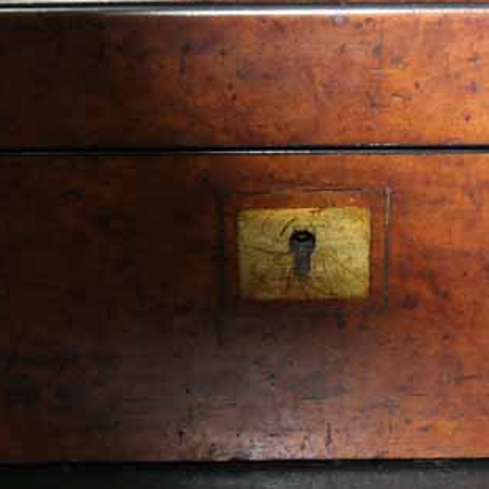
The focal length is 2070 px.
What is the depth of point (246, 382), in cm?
60.9
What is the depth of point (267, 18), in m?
0.586
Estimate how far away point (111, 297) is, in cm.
60.4
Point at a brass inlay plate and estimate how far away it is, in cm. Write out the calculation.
Position in the image: (308, 261)
Edges: (238, 256), (369, 251)
Size in pixels = √((369 − 238)² + (256 − 251)²) = 131 px
Real size ≈ 3.8 cm
Distance from the camera = focal length × real size ÷ size in pixels = 2070 × 3.8 ÷ 131 = 60.0 cm
